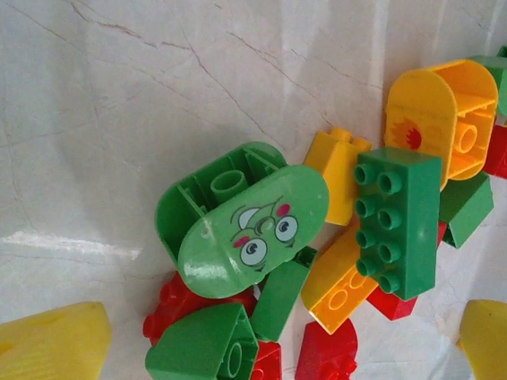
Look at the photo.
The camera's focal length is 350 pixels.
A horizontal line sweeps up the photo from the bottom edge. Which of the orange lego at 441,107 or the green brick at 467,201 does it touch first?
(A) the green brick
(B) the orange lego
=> (A) the green brick
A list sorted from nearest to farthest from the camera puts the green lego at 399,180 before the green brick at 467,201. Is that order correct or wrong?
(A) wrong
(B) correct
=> (B) correct
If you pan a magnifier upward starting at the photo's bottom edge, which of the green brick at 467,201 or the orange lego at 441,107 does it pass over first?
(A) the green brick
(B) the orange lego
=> (A) the green brick
